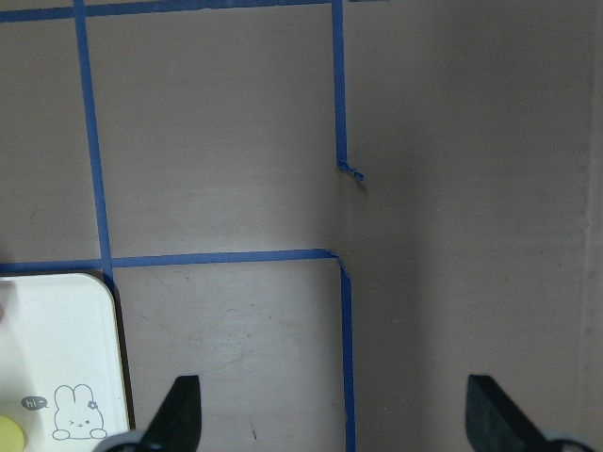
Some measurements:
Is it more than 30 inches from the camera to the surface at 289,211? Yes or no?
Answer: No.
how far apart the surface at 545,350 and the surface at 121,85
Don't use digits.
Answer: Nineteen inches.
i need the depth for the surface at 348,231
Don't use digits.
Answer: Seventeen inches.
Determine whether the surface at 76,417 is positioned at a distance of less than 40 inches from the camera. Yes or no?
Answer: Yes.
